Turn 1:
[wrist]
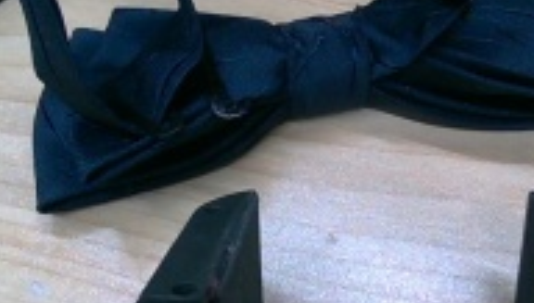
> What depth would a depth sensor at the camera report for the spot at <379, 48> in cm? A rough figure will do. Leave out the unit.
12
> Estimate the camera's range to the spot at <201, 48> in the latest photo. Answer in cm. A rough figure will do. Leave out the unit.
12
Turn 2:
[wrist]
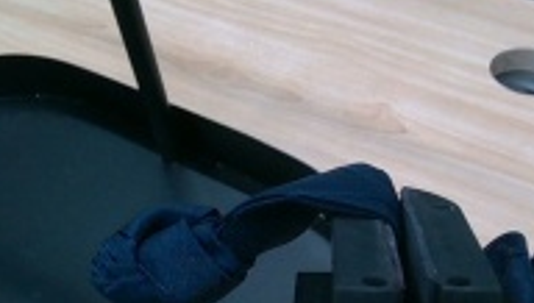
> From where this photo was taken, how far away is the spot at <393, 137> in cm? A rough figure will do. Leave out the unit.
33
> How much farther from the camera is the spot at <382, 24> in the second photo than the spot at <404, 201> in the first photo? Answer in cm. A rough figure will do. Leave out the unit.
30
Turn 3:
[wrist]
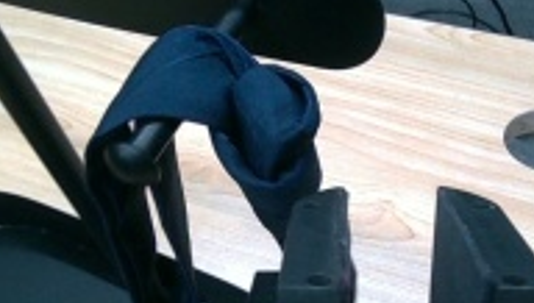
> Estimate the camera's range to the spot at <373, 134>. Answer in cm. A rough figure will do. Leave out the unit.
34
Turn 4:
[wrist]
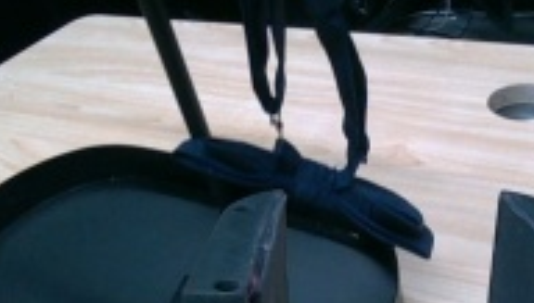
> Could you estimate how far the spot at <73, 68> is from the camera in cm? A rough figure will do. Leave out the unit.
65
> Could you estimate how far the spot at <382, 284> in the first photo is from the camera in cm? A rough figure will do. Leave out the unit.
11
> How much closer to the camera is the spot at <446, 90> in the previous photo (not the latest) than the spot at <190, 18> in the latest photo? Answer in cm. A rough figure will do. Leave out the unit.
132
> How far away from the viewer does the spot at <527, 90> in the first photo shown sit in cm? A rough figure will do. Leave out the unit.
12
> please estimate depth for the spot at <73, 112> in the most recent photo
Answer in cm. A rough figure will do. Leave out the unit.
57
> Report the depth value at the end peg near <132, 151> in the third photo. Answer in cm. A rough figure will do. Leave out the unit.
9
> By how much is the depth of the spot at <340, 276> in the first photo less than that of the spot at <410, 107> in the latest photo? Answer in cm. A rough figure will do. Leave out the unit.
34
